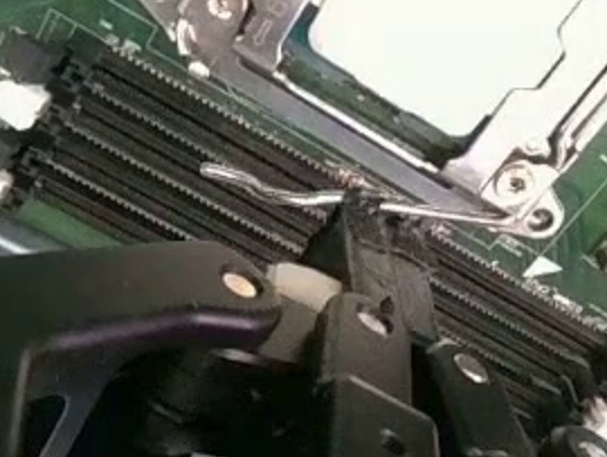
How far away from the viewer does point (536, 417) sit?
roughly 0.217 m
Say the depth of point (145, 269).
roughly 0.104 m
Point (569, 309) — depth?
roughly 0.207 m
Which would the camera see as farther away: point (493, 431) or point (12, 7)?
point (12, 7)
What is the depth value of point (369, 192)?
roughly 0.194 m
